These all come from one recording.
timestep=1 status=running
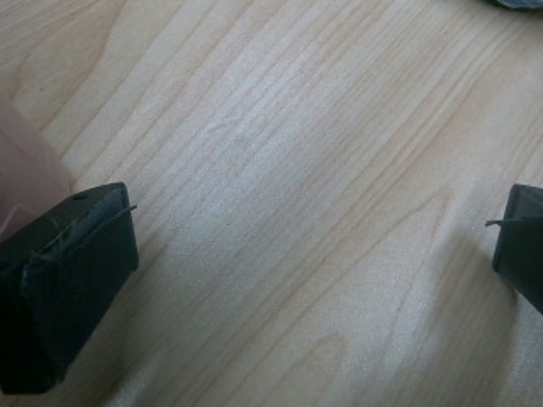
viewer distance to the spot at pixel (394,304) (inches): 3.6
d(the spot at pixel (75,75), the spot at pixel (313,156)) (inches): 3.2
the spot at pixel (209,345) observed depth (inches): 3.5
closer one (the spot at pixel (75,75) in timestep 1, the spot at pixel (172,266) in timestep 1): spot at pixel (172,266) in timestep 1
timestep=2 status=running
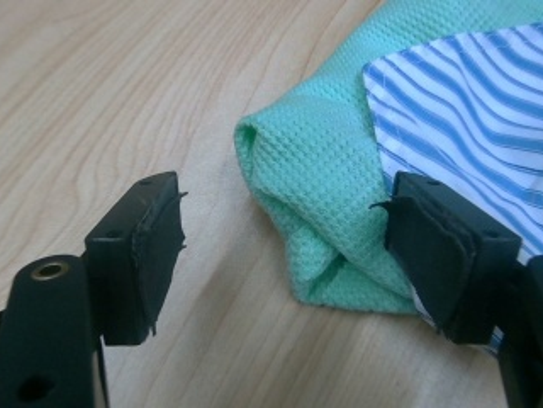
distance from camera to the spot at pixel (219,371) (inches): 4.3
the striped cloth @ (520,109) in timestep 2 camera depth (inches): 4.9
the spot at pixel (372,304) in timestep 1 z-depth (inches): 3.6
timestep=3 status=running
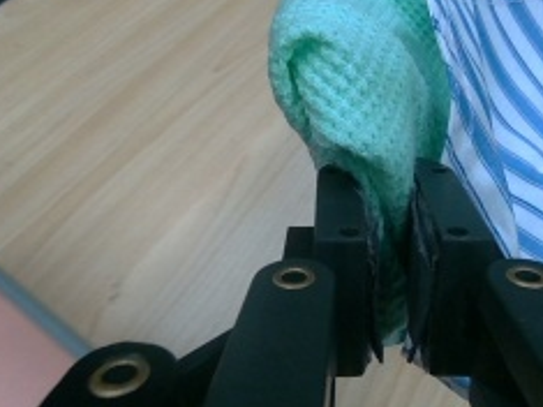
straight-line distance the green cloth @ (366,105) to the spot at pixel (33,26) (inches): 14.5
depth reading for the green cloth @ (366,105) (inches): 3.7
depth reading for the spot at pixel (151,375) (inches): 2.5
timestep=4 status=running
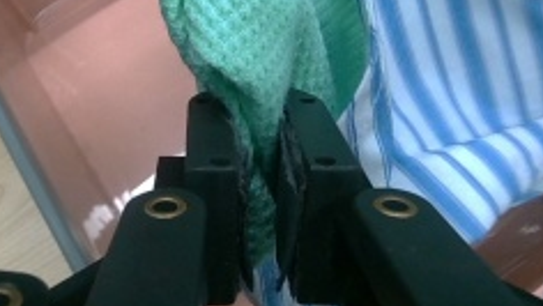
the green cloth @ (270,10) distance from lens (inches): 3.8
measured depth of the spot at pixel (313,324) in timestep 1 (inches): 3.6
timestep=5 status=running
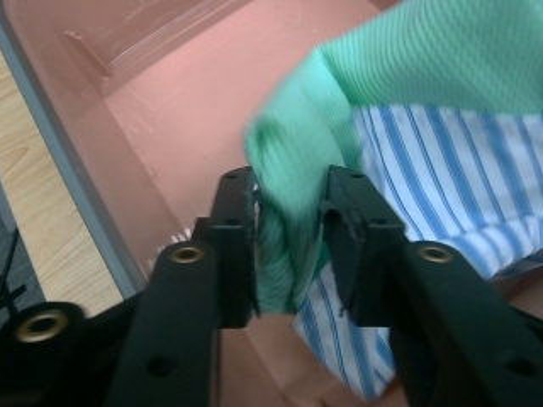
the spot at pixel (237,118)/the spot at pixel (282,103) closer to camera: spot at pixel (282,103)
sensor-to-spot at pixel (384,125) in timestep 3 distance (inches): 3.7
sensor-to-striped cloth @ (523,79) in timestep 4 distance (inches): 5.4
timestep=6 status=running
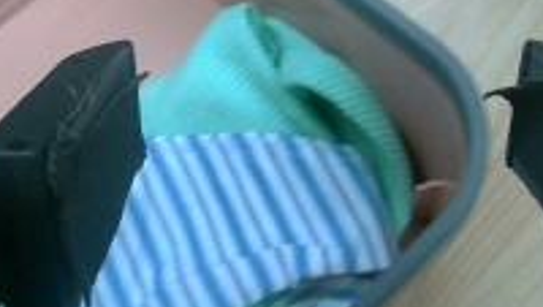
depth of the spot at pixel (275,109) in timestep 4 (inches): 4.0
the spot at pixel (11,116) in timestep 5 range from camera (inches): 9.6
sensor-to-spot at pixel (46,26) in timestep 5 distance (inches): 7.5
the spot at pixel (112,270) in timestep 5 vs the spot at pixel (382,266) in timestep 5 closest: spot at pixel (382,266) in timestep 5
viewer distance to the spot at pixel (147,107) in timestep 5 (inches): 9.0
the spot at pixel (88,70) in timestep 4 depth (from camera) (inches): 10.3
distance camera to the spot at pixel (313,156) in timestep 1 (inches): 4.2
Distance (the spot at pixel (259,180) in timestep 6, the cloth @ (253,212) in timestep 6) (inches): 0.5
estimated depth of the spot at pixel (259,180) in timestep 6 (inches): 8.5
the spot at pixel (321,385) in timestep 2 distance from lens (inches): 4.3
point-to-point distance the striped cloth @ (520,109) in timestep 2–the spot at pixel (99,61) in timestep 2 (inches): 6.6
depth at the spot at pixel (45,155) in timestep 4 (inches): 6.8
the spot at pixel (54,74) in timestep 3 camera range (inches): 14.3
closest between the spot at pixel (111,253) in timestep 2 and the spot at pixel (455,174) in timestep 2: spot at pixel (111,253) in timestep 2
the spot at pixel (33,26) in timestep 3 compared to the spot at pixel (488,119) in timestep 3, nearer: spot at pixel (488,119) in timestep 3
